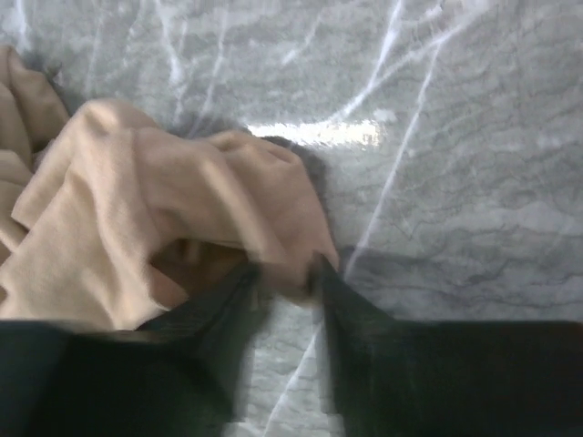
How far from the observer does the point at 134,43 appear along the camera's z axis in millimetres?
191

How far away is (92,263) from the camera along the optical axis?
15.1cm

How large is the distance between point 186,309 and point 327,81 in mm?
110

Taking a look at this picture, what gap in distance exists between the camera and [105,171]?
111mm

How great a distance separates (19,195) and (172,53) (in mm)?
98

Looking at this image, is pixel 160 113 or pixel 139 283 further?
pixel 160 113

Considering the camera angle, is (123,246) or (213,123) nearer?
(123,246)

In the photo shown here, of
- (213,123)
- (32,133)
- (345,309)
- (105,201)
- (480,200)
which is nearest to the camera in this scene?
(345,309)

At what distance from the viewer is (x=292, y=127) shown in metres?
0.161

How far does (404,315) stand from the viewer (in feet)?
0.501

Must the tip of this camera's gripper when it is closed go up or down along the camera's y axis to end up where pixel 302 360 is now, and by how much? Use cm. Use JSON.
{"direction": "down", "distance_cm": 5.3}

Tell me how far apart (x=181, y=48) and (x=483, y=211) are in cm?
15.9

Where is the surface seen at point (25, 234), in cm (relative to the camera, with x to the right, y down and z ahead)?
(-11.6, 0.7, 14.9)

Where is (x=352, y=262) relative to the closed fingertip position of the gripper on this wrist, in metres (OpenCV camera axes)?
(0.029, 0.002, 0.010)

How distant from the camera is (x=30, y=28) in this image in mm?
223

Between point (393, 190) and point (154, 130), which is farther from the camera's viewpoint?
point (393, 190)

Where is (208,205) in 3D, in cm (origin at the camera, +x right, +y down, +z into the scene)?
(-3.3, -0.4, 13.0)

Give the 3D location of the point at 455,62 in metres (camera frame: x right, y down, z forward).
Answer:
(0.057, -0.057, 0.131)

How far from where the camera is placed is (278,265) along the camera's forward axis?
5.46 inches

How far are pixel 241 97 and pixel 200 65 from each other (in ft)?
0.095

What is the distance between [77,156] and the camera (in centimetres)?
14.3

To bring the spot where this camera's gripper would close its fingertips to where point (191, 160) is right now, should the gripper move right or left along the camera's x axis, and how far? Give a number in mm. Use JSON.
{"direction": "left", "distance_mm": 32}

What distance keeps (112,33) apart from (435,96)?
6.93 inches

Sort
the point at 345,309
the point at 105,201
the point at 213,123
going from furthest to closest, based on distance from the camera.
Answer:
the point at 213,123 > the point at 105,201 > the point at 345,309

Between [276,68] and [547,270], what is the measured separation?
0.136m

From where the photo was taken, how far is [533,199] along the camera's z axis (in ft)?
0.418

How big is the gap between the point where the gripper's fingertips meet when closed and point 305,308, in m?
0.035
